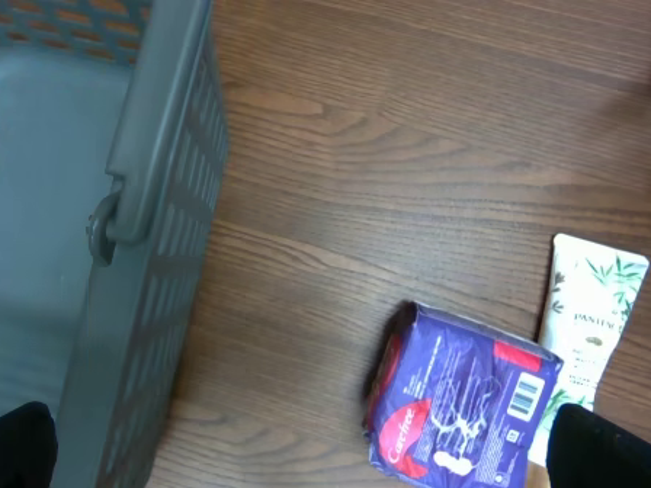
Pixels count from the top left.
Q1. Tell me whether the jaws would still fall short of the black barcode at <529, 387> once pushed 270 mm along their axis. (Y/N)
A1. N.

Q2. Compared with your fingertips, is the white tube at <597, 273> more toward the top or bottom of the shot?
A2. Top.

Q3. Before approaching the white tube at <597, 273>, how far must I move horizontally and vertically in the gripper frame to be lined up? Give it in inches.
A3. Right 9.8 in; down 4.1 in.

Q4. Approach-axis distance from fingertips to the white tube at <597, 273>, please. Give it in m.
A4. Approximately 0.271 m.

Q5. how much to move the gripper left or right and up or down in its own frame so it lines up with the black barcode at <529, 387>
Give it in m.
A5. Right 0.175 m; down 0.163 m.

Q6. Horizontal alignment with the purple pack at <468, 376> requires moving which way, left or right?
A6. Right.

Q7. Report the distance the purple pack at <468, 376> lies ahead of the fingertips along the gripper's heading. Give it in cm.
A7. Approximately 20.5 cm.

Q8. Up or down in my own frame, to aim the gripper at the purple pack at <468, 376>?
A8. Down.

